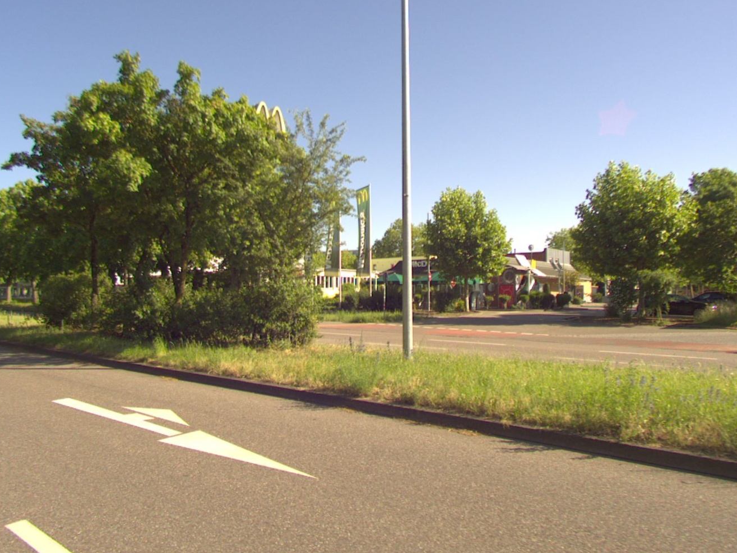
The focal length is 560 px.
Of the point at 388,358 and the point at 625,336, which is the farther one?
the point at 625,336

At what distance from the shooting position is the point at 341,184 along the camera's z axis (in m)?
11.3

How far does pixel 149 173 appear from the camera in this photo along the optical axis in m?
12.0

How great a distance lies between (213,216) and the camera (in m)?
13.8

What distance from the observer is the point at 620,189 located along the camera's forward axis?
29.4m

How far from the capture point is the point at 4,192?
74.7 metres

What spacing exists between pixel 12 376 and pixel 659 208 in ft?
92.2

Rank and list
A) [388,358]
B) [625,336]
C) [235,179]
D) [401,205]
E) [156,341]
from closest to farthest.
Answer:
[388,358] < [401,205] < [156,341] < [235,179] < [625,336]

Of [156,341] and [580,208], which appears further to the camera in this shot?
[580,208]

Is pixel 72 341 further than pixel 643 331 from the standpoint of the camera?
No

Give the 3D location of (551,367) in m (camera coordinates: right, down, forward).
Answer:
(2.49, 1.20, 7.74)

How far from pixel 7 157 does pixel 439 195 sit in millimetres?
27131

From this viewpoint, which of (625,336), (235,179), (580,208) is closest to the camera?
(235,179)

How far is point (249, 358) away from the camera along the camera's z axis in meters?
9.21

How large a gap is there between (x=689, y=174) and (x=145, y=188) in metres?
47.2

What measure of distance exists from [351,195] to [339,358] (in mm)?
3530

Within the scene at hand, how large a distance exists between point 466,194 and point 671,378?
30.9 metres

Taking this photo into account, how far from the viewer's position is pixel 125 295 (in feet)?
46.7

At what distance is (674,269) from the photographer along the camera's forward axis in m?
28.2

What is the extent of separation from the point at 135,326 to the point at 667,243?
2756 cm

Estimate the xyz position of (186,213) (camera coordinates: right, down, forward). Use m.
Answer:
(-4.24, -1.41, 12.83)

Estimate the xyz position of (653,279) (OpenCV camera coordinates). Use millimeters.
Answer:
(13546, 131, 27365)

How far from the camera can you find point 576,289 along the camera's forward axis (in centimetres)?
7616
